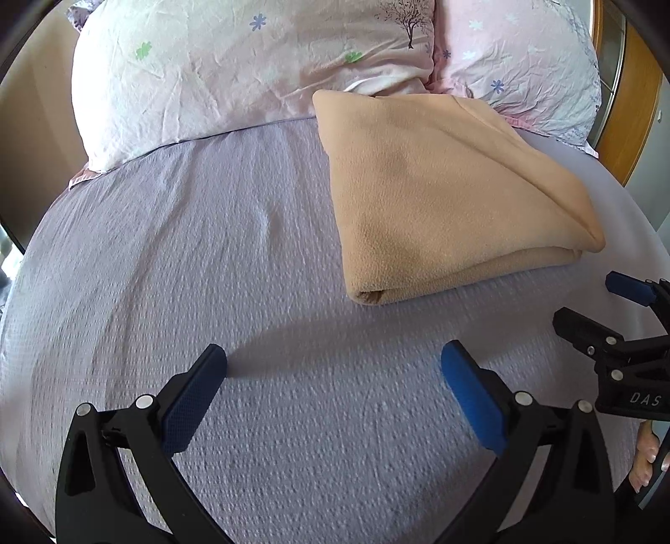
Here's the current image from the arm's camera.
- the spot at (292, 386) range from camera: 10.8 cm.
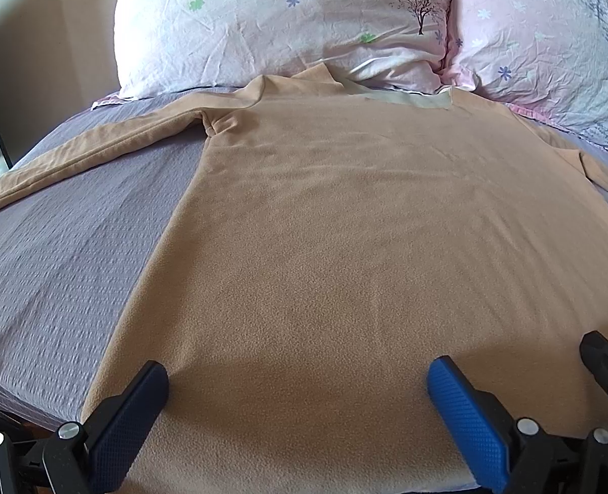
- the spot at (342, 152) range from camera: 24.1 cm.
